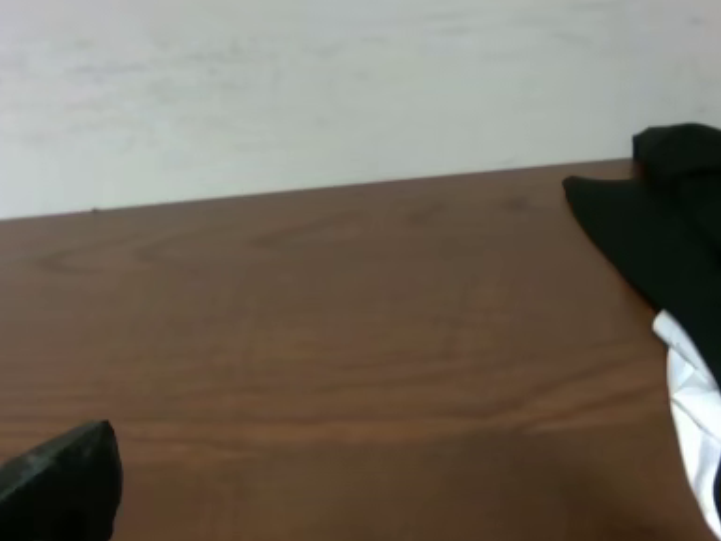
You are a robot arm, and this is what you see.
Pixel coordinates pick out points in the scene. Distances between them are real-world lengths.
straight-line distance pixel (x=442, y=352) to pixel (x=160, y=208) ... 0.372 meters
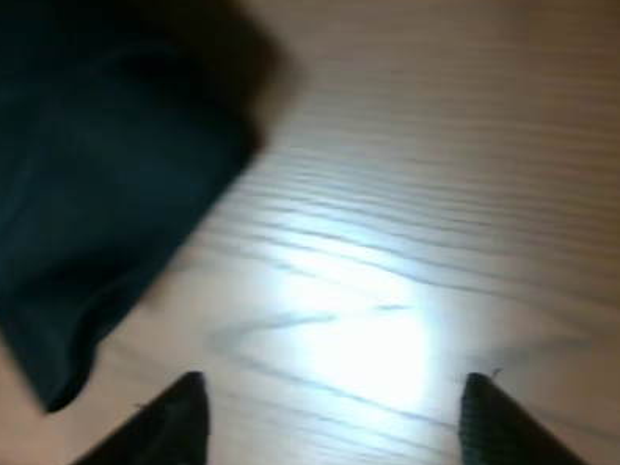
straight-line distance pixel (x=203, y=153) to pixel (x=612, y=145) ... 0.159 meters
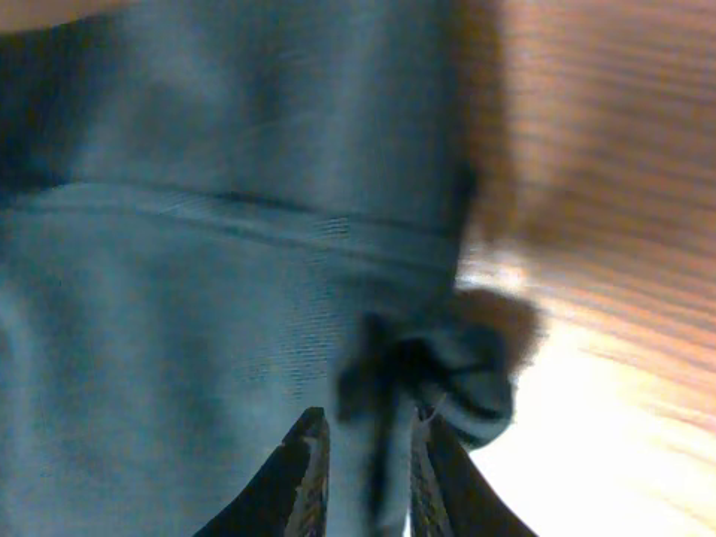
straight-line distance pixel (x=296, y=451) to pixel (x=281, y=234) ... 0.062 meters
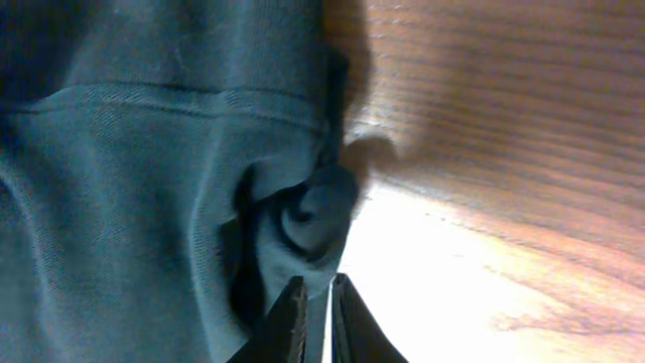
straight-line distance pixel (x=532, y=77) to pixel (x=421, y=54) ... 0.036 meters
